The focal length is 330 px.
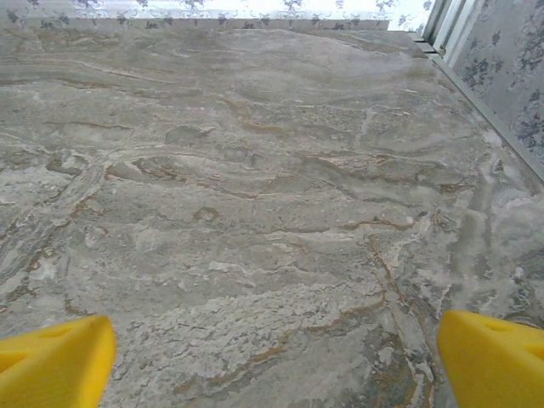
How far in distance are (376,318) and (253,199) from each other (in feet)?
0.322

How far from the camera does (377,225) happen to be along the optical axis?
20.1 cm

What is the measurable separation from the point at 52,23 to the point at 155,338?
15.61 inches

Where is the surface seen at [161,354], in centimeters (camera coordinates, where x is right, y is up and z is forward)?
(-5.0, -6.6, 14.6)

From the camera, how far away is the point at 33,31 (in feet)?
1.111

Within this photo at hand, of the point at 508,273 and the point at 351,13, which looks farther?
the point at 351,13

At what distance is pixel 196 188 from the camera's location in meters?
0.212

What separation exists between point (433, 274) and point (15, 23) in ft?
1.583

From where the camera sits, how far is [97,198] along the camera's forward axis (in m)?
0.202

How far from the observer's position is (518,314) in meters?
0.168

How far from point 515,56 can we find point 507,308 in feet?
0.973

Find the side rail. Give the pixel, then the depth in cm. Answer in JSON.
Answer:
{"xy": [491, 116], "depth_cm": 28.6}

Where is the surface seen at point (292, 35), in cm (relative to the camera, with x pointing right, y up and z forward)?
(2.2, 18.8, 36.7)

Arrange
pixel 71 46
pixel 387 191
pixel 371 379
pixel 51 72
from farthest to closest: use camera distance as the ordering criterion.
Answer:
pixel 71 46
pixel 51 72
pixel 387 191
pixel 371 379

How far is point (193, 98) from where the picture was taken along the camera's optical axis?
27.8 cm

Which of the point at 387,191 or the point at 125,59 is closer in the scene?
the point at 387,191

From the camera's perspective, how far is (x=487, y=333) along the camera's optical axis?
0.245 ft

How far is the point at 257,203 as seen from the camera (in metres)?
0.206
